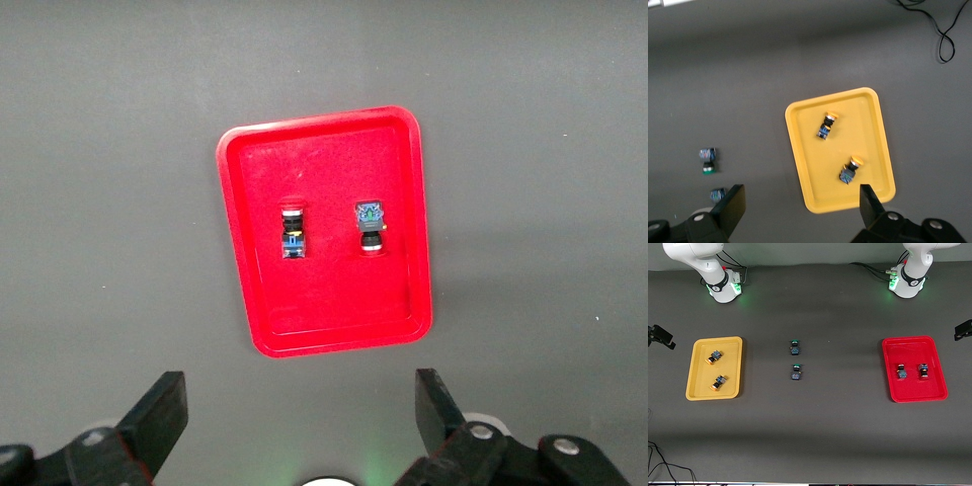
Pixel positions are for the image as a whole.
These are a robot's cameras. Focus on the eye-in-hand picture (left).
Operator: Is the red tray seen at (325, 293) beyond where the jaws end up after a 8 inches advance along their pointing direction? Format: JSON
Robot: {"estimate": true}
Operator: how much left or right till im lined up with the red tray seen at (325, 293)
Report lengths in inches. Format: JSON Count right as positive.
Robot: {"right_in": 0.3}
